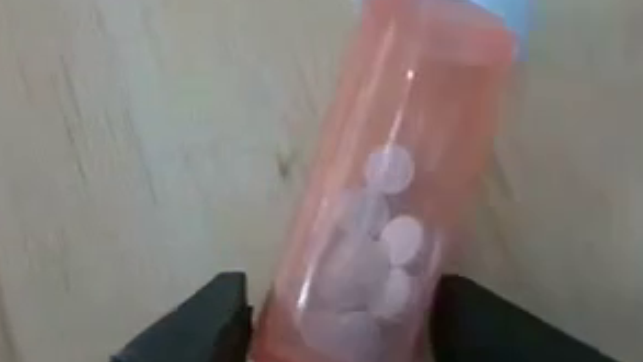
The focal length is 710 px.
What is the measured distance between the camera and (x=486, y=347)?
0.282 feet

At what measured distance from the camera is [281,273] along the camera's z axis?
102 millimetres

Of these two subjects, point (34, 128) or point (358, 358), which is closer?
point (358, 358)

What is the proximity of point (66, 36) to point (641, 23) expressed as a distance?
100mm

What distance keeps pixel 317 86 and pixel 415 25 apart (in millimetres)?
26

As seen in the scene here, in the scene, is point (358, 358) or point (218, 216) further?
point (218, 216)

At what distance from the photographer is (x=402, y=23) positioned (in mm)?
101

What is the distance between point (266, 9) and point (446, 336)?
0.210 feet

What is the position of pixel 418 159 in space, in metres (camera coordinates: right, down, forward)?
(0.013, -0.003, 0.100)

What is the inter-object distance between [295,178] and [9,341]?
0.178 ft

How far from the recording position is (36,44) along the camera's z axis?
0.411 feet

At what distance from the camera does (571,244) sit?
0.378ft

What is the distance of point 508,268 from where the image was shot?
0.376ft

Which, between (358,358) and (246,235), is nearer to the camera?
(358,358)

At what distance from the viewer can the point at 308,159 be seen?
119mm

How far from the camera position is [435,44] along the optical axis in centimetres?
10.1

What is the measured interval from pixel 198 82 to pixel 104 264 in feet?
0.115

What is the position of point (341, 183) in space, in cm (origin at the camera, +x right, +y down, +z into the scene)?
(0.3, 0.0, 10.1)

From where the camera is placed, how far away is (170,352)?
0.248 feet

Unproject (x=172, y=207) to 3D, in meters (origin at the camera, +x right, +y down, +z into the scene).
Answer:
(-0.025, 0.004, 0.119)

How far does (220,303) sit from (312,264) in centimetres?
1.5
